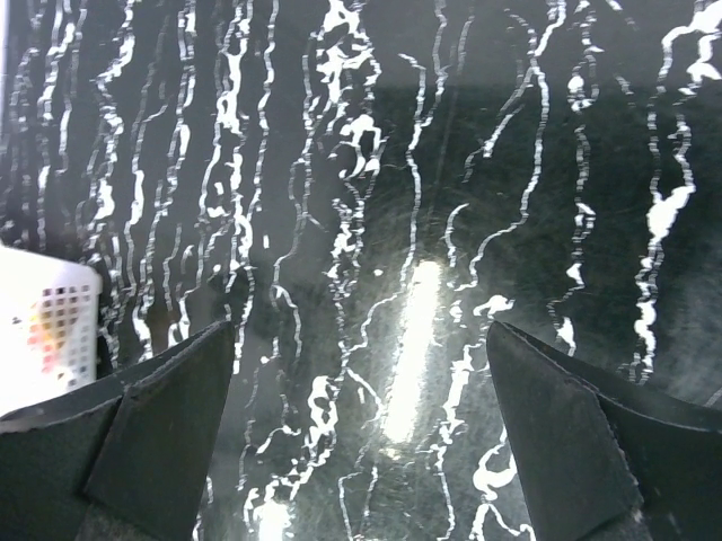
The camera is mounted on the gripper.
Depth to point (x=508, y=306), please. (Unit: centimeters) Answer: 26.5
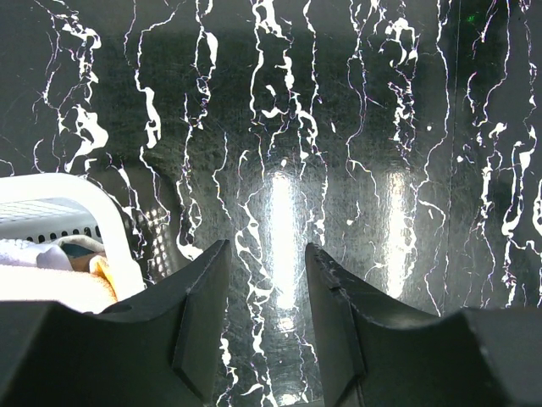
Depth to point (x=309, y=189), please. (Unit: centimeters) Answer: 32.4
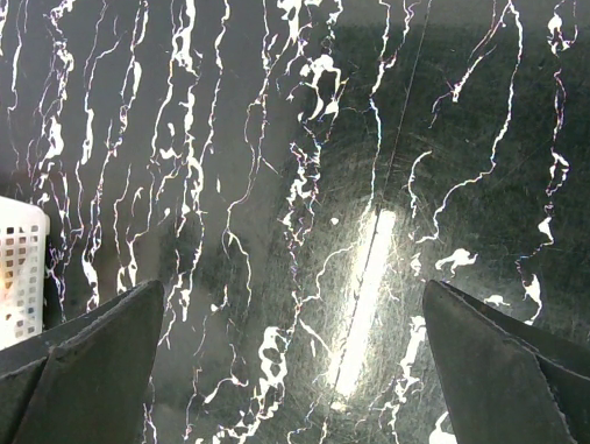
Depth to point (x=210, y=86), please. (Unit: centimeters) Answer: 35.4
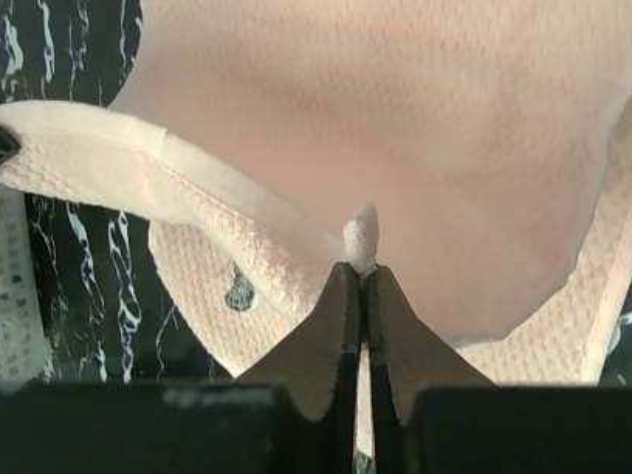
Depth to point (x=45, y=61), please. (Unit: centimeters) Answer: 42.9
